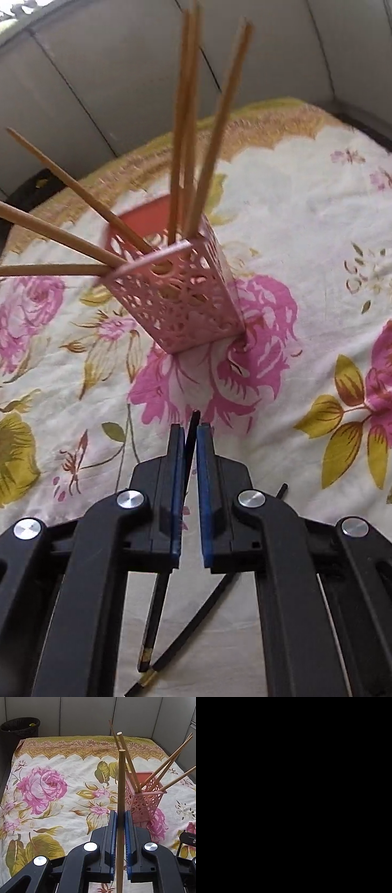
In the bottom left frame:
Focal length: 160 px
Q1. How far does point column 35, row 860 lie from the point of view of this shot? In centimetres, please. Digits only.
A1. 7.1

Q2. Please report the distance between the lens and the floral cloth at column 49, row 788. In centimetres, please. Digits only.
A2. 43.2

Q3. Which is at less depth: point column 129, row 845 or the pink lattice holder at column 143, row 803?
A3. point column 129, row 845

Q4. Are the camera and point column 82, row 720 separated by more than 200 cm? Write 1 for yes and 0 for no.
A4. 0

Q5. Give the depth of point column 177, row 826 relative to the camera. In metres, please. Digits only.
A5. 0.373

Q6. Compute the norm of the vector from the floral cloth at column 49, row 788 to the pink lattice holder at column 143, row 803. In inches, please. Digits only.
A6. 10.0

